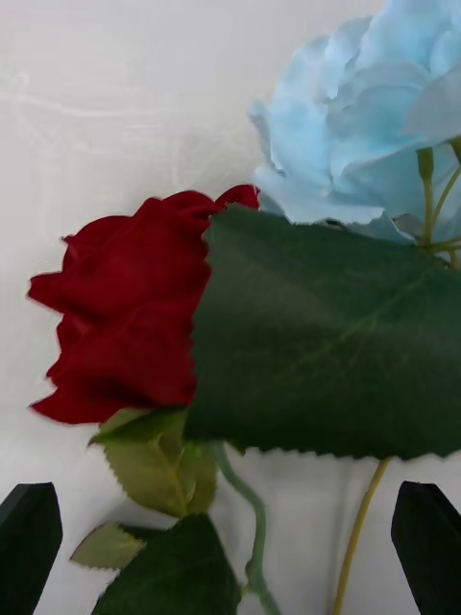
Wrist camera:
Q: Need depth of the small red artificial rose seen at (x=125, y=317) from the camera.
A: 3.4 inches
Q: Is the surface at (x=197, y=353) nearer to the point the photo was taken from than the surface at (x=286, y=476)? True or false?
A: true
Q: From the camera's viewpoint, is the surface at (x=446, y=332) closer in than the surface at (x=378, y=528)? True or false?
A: true
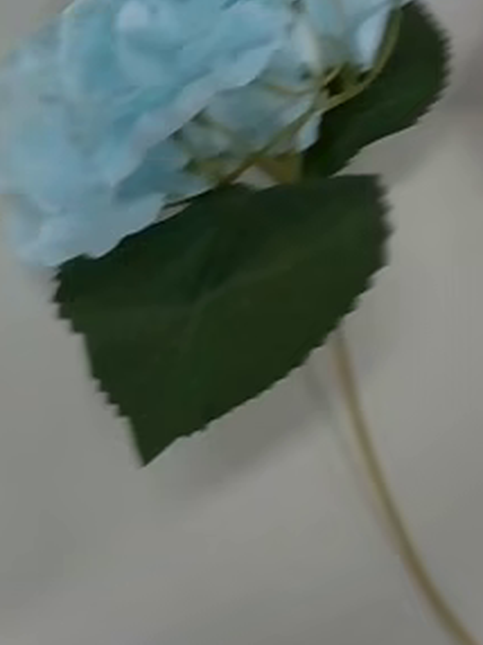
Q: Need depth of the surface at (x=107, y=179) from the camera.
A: 8.8 inches
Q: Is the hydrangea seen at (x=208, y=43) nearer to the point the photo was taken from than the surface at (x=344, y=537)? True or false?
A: true
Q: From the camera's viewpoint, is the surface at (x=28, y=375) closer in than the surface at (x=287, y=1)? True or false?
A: false
